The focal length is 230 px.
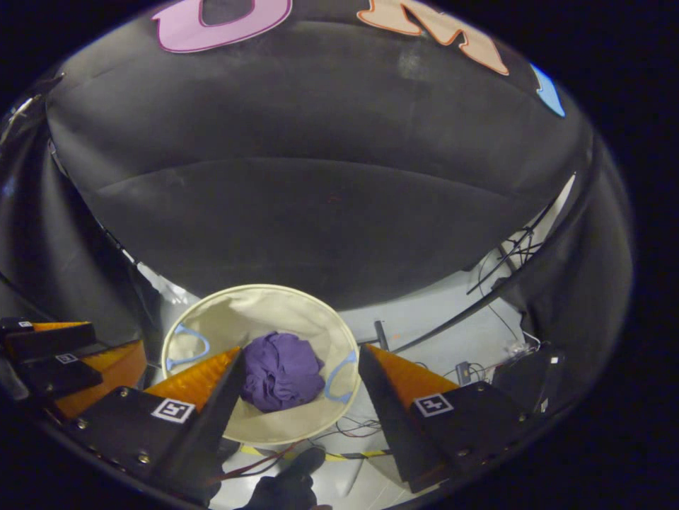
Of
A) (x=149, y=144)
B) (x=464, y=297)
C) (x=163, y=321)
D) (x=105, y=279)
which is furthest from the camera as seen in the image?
(x=464, y=297)

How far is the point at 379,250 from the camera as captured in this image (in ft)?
1.966

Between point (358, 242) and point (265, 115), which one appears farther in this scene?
point (358, 242)

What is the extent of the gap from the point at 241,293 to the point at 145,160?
1.335 ft

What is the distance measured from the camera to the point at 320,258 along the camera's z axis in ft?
1.994

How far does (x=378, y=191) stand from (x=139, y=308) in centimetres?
90.2

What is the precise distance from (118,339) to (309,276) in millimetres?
704

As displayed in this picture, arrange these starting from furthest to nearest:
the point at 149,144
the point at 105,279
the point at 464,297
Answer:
1. the point at 464,297
2. the point at 105,279
3. the point at 149,144

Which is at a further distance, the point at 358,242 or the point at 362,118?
the point at 358,242

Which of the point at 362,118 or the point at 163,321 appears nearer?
the point at 362,118

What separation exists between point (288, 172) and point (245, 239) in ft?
0.756

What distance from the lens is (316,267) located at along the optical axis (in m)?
0.637

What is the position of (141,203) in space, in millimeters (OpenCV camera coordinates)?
(-452, -145, 360)

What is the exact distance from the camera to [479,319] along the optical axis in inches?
36.02

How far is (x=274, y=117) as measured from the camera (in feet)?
0.986

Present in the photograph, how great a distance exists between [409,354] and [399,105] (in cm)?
93.2

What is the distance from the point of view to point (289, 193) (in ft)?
1.410

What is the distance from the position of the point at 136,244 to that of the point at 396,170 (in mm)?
708

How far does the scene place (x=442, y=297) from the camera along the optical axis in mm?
972

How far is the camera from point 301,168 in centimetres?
38.8

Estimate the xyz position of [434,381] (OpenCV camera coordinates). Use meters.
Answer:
(0.057, 0.077, 0.099)

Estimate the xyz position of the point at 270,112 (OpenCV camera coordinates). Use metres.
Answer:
(-0.099, -0.270, 0.291)

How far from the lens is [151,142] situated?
26.8cm
